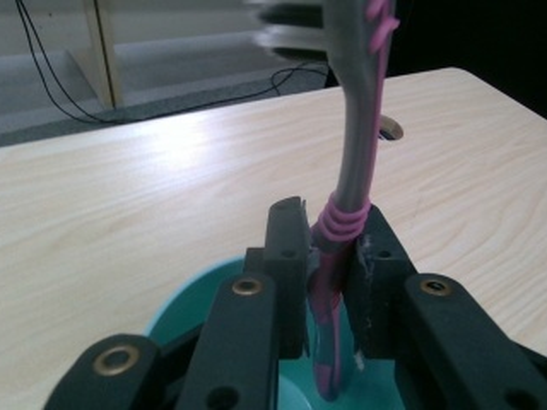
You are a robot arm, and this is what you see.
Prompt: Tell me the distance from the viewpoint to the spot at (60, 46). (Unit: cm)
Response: 116.6

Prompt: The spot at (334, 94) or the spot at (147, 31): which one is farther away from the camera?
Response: spot at (147, 31)

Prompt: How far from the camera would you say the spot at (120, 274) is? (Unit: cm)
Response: 23.3

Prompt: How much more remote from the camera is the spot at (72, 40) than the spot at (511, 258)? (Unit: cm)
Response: 87.8

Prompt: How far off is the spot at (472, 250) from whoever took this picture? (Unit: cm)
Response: 29.5

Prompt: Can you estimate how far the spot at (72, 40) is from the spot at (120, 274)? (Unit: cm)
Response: 121.9

